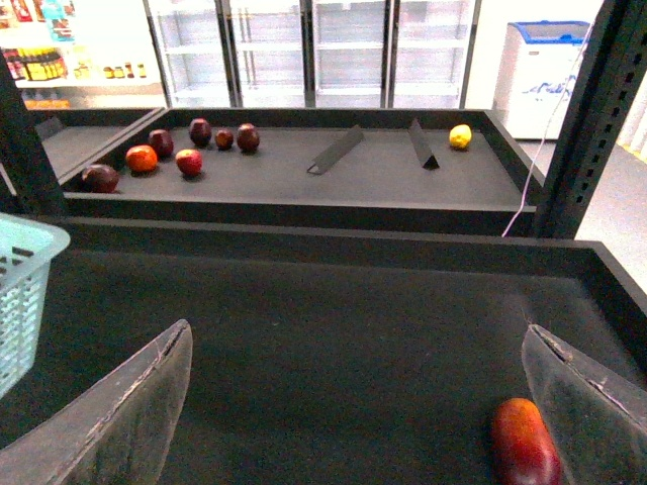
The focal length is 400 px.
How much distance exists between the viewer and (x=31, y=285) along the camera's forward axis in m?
0.433

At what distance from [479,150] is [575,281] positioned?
2.123ft

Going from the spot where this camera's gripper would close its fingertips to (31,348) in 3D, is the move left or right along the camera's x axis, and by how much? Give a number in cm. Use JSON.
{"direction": "left", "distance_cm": 37.0}

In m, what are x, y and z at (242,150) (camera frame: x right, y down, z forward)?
(-0.264, -0.315, 1.301)

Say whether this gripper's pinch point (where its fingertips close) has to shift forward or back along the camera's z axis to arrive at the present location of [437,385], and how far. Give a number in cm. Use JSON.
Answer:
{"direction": "forward", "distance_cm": 46.3}

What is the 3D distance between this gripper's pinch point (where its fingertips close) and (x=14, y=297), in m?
0.462

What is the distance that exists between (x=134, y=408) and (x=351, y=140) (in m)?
1.323

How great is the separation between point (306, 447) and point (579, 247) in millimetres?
586

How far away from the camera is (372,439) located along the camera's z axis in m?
0.499

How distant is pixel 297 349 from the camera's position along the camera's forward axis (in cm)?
62.3

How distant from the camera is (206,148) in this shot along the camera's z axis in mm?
1346

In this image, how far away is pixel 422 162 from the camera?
118.8cm

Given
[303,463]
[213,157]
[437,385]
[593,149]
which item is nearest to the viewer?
[303,463]

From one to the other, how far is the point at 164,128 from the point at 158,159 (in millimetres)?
252

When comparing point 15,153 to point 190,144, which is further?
point 190,144

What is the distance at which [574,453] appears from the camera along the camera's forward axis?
0.268ft

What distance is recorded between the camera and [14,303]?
0.424 m

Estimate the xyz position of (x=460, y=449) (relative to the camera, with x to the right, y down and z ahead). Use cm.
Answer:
(16.5, 24.3, 48.2)

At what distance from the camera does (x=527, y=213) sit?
2.642 ft

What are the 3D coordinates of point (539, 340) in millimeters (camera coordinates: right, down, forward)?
(51, 22, 94)

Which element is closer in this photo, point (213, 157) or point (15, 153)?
point (15, 153)

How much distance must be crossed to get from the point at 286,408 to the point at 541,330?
49.4 centimetres

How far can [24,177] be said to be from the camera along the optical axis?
2.702 feet

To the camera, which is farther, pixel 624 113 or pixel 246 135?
pixel 246 135

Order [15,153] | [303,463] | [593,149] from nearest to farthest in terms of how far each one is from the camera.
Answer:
[303,463] < [593,149] < [15,153]

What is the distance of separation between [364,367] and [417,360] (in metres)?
0.081

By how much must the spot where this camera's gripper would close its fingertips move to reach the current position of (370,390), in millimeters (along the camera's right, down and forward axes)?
(57, 177, 458)
